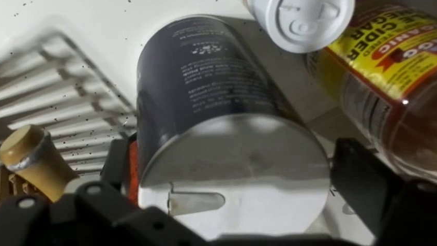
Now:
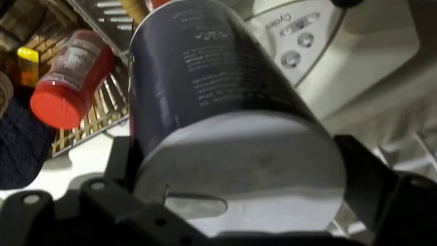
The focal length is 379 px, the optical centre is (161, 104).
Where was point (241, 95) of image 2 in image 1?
moved
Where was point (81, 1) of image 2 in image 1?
hidden
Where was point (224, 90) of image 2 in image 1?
moved
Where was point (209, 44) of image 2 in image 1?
moved
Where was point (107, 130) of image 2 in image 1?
out of view
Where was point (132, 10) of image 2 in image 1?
hidden
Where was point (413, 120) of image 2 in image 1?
out of view
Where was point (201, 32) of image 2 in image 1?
moved
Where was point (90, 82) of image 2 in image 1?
out of view
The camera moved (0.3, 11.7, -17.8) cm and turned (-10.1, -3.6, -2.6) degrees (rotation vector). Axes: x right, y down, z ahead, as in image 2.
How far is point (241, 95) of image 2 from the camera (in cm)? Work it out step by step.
In image 1: it moved, so can't triangulate
Estimated depth ≈ 13.4 cm
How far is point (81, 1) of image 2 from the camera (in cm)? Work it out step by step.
In image 1: hidden, so can't triangulate
Estimated depth ≈ 50.1 cm
